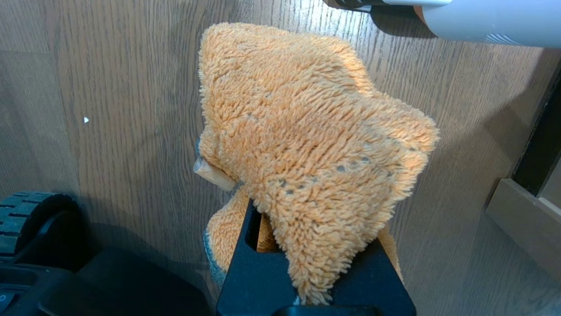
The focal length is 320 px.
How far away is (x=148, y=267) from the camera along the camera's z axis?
503 millimetres

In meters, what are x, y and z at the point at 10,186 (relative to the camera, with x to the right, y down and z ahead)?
(-0.416, 0.044, 0.469)

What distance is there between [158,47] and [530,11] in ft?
1.17

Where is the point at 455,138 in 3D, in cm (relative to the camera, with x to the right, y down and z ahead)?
(22.9, -2.6, 41.7)

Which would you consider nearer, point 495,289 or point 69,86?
point 69,86

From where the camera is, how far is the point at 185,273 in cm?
52.9

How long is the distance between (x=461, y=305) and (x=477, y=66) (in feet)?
1.31

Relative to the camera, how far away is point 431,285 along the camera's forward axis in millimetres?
520

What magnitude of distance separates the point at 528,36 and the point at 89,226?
22.91 inches

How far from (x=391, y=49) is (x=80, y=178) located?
46.6 cm

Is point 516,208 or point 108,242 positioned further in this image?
point 108,242

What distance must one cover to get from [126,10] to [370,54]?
0.956 ft

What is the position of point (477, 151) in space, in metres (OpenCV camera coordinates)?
(0.262, -0.008, 0.423)

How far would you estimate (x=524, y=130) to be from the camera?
40.8 cm

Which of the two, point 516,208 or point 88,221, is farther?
point 88,221

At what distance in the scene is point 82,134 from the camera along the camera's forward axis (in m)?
0.43

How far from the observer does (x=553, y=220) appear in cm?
33.1

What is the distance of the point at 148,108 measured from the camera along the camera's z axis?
0.41m

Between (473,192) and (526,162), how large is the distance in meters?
0.07

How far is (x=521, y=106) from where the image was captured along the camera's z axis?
396 mm

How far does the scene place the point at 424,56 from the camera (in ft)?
1.24
